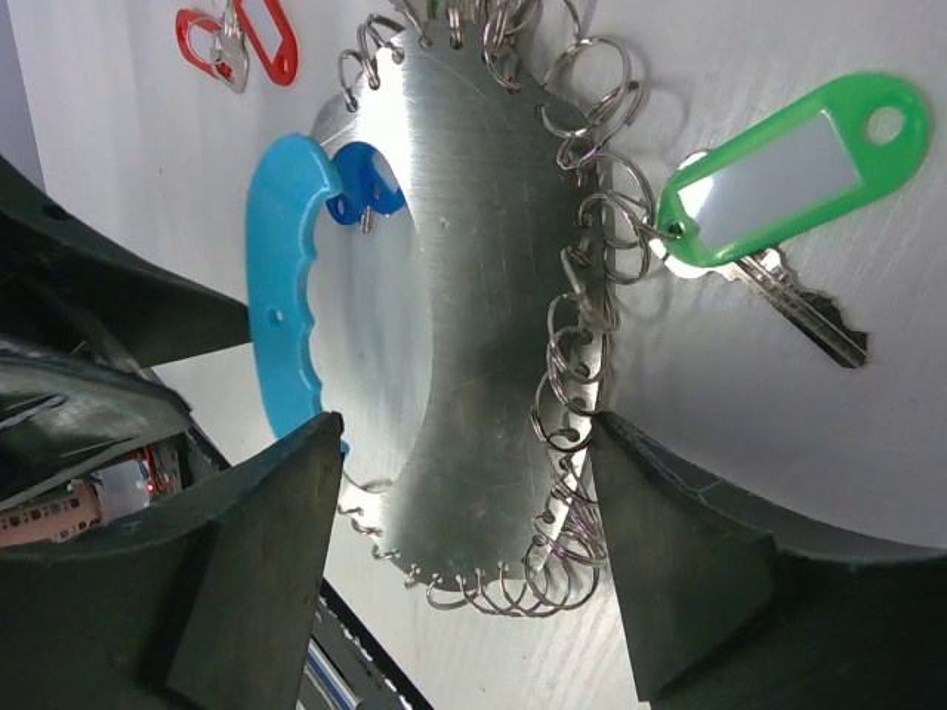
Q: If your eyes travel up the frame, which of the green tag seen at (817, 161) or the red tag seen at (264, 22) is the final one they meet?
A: The red tag.
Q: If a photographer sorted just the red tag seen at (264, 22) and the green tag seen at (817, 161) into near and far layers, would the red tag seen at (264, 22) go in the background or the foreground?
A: The background.
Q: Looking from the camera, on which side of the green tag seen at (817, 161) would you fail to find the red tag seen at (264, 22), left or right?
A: Right.
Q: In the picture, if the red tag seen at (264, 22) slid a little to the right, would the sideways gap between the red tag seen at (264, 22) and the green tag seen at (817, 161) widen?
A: No.
